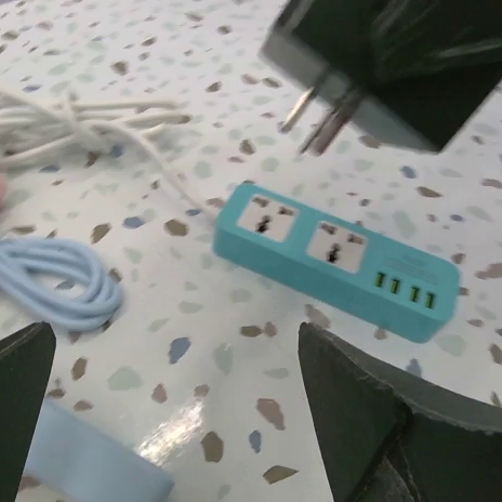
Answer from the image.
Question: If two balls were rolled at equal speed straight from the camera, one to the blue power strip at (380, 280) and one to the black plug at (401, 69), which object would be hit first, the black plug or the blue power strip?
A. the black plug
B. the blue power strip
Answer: A. the black plug

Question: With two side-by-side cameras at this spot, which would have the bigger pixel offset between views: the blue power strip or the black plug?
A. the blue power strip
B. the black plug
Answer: B. the black plug

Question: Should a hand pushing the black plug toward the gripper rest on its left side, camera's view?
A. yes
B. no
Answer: B. no

